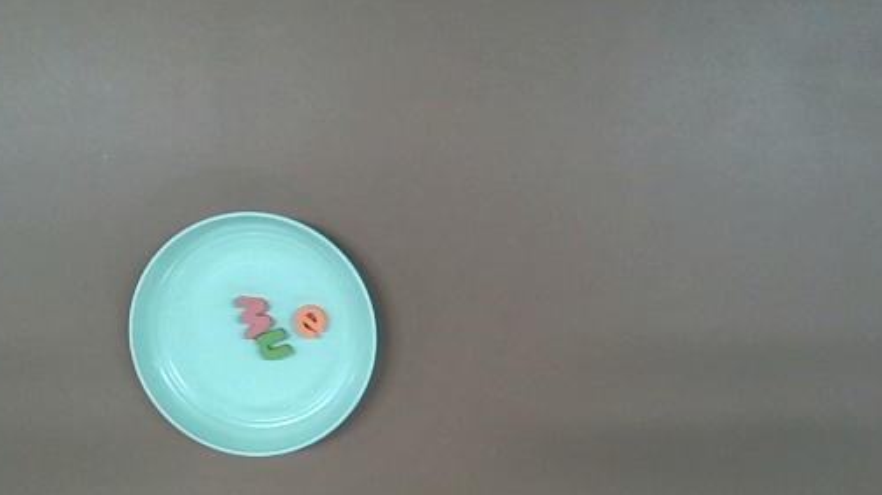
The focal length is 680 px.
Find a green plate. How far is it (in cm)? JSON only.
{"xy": [193, 355], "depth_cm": 56.2}
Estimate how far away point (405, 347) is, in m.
0.558
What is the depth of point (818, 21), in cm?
50.0
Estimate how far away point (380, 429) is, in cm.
57.2
